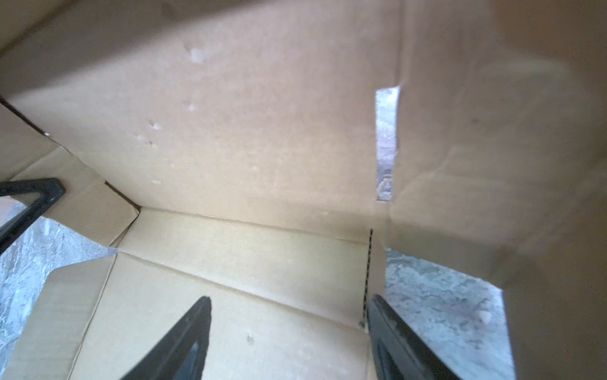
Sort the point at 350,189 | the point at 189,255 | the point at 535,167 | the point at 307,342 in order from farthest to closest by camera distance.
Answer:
the point at 189,255, the point at 307,342, the point at 350,189, the point at 535,167

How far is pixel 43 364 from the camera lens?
0.211m

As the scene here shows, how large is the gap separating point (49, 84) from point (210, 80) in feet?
0.384

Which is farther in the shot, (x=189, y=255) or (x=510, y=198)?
(x=189, y=255)

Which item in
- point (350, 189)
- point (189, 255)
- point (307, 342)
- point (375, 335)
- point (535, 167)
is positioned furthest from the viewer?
point (189, 255)

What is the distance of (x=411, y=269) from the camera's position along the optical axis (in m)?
0.134

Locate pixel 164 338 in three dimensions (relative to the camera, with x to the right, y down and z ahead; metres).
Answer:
(-0.041, 0.047, 0.070)

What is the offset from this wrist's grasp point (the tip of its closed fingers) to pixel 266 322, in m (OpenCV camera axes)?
(-0.015, 0.044, 0.063)

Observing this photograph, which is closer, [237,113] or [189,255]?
[237,113]

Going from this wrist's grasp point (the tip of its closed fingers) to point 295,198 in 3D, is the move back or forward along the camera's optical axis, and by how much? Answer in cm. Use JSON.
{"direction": "forward", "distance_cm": 3.9}

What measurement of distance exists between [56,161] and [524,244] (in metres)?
0.329

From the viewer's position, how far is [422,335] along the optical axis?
4.79 inches

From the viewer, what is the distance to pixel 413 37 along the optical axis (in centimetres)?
5.5

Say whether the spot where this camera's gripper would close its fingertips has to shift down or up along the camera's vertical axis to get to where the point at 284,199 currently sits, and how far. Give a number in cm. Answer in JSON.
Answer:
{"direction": "up", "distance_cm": 4.2}

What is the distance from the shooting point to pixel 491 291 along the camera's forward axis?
11.7 cm

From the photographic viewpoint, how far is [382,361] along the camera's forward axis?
0.082 meters

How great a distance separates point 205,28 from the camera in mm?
71

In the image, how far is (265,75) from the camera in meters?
0.077

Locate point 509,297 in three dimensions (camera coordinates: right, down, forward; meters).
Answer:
(0.109, 0.052, 0.105)

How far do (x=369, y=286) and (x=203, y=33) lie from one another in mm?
152

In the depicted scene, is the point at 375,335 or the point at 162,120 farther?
the point at 162,120

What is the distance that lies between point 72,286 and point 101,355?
0.252 ft

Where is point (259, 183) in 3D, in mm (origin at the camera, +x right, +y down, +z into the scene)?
(-18, -2, 132)

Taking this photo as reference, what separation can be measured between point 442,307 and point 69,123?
27.1 centimetres

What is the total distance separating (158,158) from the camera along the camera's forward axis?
0.149m

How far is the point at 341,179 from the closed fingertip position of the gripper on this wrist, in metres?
0.061

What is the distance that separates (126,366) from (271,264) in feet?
0.529
